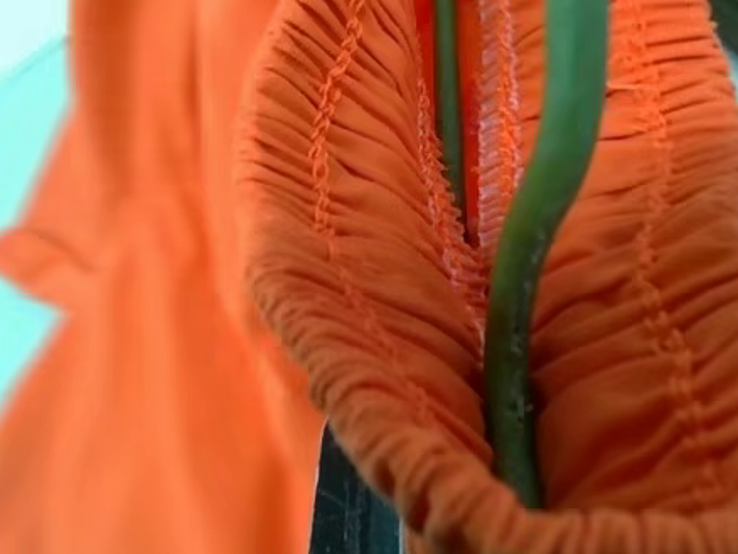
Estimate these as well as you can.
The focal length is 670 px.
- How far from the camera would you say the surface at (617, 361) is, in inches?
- 4.1 in.
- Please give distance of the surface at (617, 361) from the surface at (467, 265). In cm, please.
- 2.9 cm.
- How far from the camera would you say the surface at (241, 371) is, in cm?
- 27.8 cm.
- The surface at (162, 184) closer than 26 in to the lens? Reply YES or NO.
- YES.
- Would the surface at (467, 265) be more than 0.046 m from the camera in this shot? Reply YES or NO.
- YES.
